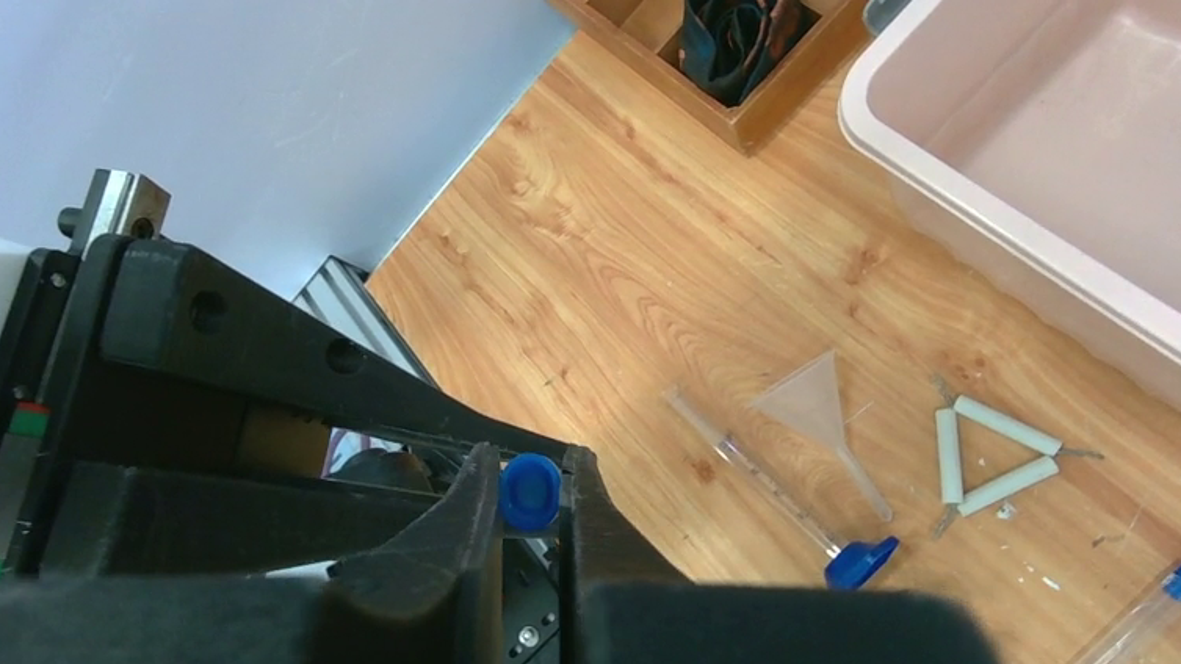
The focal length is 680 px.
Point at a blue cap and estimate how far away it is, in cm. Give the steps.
Position in the image: (531, 476)
Opposite edges: (500, 490), (560, 495)
Apparent size = sqrt((560 - 500)^2 + (495 - 490)^2) = 60 px
Actual size: about 1.0 cm
Distance from the camera = focal length * actual size / apparent size = 680 * 1.0 / 60 = 11.3 cm
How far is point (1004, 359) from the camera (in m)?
0.389
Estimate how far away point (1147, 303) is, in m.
0.248
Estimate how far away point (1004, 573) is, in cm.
36.9
